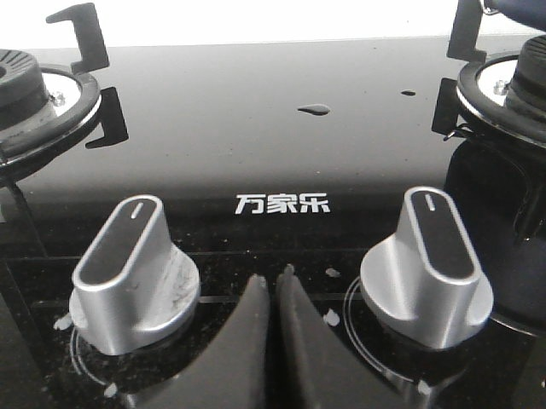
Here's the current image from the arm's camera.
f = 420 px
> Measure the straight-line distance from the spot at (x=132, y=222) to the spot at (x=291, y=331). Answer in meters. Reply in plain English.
A string stretched from the spot at (x=132, y=222) to the spot at (x=291, y=331) would measure 0.077 meters.
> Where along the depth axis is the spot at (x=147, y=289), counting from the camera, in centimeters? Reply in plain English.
Seen from the camera, the spot at (x=147, y=289) lies at a depth of 13.2 centimeters.
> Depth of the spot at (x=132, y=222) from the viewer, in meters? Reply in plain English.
From the lens, the spot at (x=132, y=222) is about 0.139 meters away.
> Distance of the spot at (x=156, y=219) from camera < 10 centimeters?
No
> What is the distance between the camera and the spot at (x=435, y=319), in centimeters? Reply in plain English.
Seen from the camera, the spot at (x=435, y=319) lies at a depth of 12.6 centimeters.
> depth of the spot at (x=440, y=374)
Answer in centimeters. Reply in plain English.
The spot at (x=440, y=374) has a depth from the camera of 13.8 centimeters.
